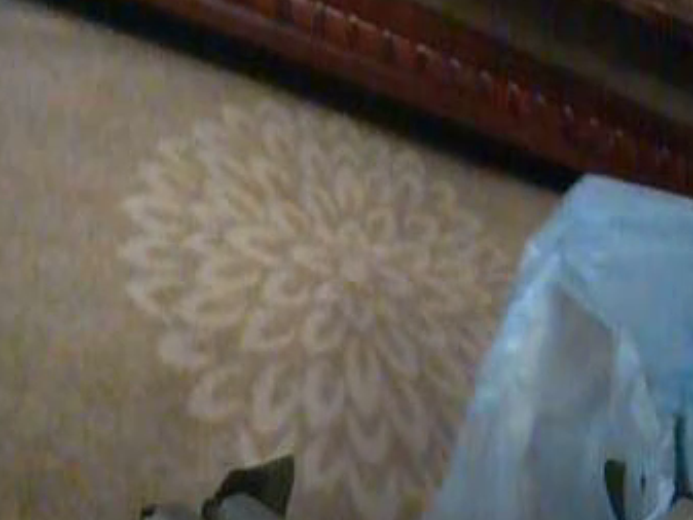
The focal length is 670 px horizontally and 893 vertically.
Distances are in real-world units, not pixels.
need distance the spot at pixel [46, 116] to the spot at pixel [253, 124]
Roughly 212 millimetres.
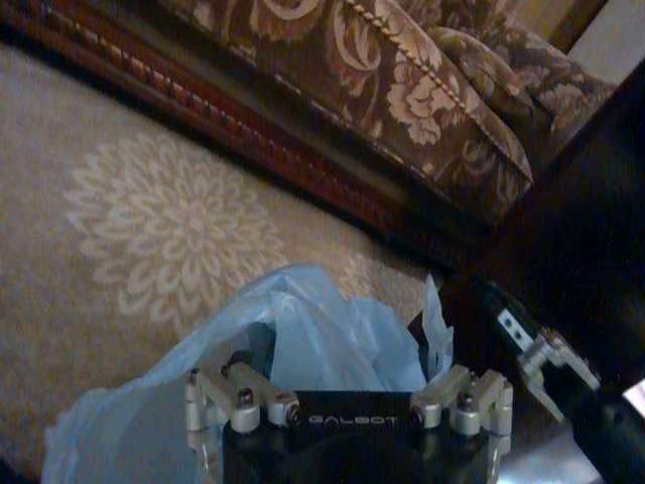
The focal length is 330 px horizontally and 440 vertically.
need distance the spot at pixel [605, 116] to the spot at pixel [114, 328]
Roughly 838 millimetres.
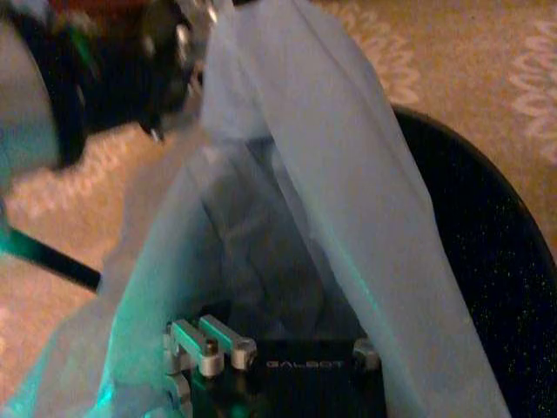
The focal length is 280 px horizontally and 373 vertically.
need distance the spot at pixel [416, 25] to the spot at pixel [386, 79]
Roughly 141 millimetres.
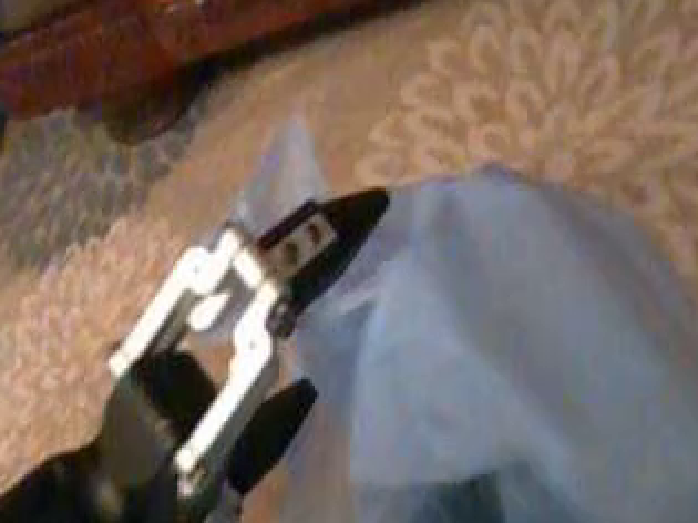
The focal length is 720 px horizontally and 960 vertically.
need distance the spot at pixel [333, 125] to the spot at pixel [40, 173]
Roughly 471 millimetres.
